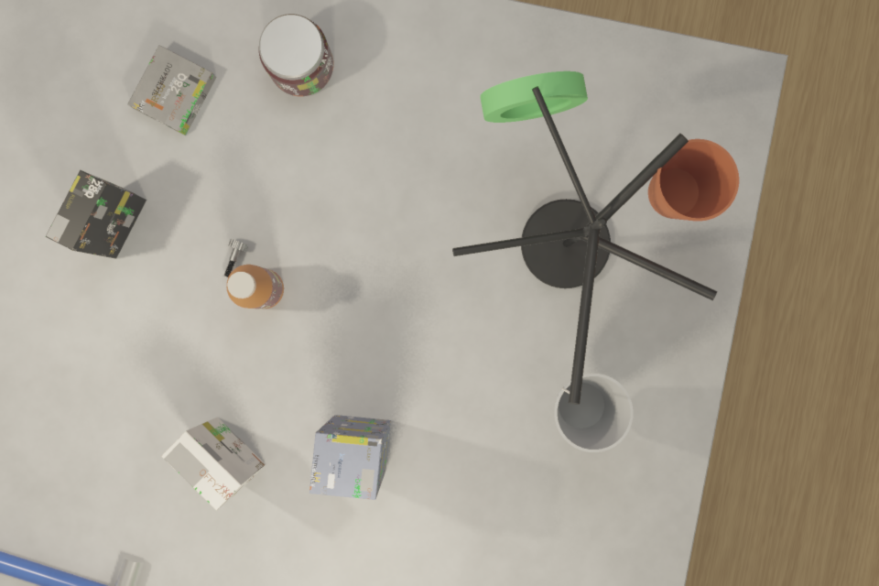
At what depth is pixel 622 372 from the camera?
1318 millimetres

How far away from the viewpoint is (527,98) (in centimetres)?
102.6

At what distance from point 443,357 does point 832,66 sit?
44.96 inches

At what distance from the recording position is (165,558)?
1312 millimetres

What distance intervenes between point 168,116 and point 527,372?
1.839 ft

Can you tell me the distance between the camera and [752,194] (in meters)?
1.324

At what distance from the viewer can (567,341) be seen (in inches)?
51.94

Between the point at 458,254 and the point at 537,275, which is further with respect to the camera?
the point at 537,275

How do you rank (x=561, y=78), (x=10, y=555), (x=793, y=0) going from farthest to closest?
(x=793, y=0) > (x=10, y=555) > (x=561, y=78)

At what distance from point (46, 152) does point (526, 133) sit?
62.0cm

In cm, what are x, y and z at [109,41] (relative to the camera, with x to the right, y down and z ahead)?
(-42.7, -32.5, 132.9)

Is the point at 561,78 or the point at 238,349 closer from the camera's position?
the point at 561,78

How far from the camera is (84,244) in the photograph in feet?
3.900

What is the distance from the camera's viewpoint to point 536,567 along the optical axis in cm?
131.2

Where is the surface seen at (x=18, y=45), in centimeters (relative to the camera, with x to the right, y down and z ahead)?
(-54.5, -32.1, 132.9)

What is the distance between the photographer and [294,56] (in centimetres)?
123.2

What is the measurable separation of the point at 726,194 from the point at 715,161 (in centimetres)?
3.9
